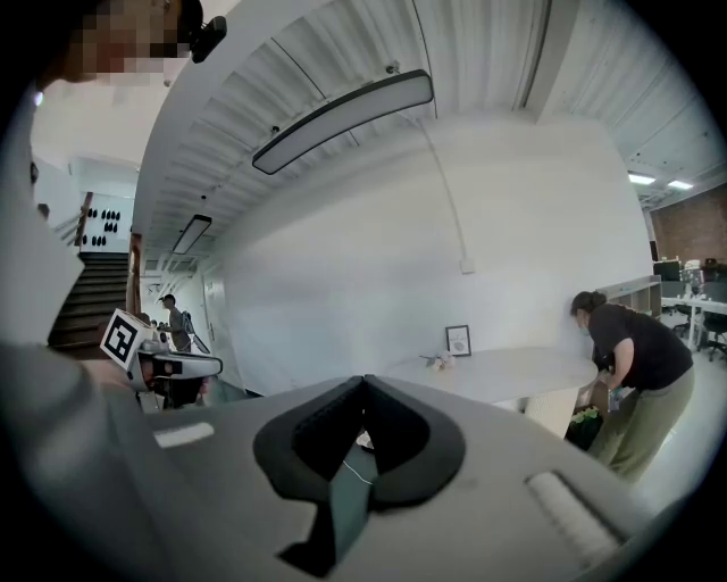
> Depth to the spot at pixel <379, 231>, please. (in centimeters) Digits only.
127.3
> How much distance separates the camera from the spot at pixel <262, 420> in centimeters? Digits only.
5.3
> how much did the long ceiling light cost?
Can't tell the light's price from a photo.
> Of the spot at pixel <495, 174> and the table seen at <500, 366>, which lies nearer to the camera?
table seen at <500, 366>
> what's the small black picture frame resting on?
It's on the pale table with the rounded end, against the white wall.
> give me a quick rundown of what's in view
It's a fisheye view of a bright indoor space with white walls, a corrugated ceiling and long hanging lights, with black gripper fingers in the foreground. A person in a dark top and olive pants is bending over on the right, and another gripper with a square black-and-white marker is on the left. There are stairs on the far left and an office area with desks and chairs on the far right.
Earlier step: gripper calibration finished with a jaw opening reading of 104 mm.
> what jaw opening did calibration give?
104 mm
